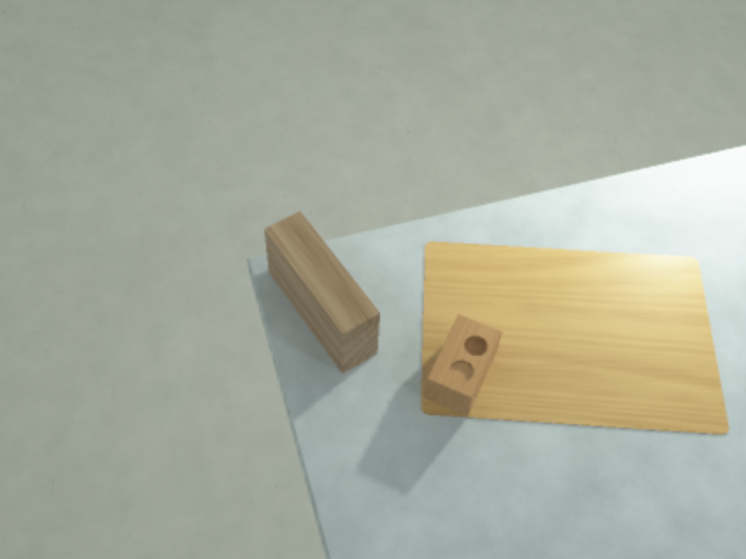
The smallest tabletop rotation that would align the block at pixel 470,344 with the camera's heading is 23 deg.
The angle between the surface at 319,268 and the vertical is 90 deg.
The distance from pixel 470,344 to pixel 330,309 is 5.8 inches.
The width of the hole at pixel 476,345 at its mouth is 0.9 inches.
